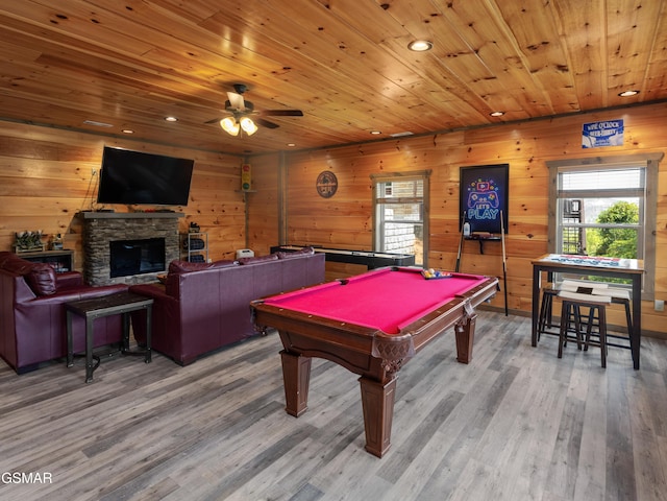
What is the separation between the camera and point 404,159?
5.88 m

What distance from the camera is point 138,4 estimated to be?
88.6 inches

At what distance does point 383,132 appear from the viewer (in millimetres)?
5590

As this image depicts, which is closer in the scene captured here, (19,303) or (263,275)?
(19,303)

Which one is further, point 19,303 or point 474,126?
point 474,126

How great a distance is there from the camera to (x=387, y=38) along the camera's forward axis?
8.63 feet

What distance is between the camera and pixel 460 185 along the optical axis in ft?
17.7

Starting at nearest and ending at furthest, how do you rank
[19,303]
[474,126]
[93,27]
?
1. [93,27]
2. [19,303]
3. [474,126]

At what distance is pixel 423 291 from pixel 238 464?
5.61 ft

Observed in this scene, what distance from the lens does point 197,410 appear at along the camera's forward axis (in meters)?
2.61

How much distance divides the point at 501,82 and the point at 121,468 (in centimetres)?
407

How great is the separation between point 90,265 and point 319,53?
4.71 m

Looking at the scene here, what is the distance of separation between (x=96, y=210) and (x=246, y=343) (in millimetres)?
3595

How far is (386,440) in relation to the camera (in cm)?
213

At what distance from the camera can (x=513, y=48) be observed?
2.79 meters

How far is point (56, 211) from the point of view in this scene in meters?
5.44

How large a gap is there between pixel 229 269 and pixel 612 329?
172 inches

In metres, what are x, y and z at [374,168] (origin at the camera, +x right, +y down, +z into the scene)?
(0.67, -1.33, 6.20)

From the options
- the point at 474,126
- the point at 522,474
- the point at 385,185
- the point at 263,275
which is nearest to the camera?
the point at 522,474

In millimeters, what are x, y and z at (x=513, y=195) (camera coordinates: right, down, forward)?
(2344, -713, 4988)

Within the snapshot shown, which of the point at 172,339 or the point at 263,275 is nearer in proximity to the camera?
the point at 172,339

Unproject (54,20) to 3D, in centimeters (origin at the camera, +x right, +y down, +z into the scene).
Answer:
(-176, -145, 242)

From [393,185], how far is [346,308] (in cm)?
406
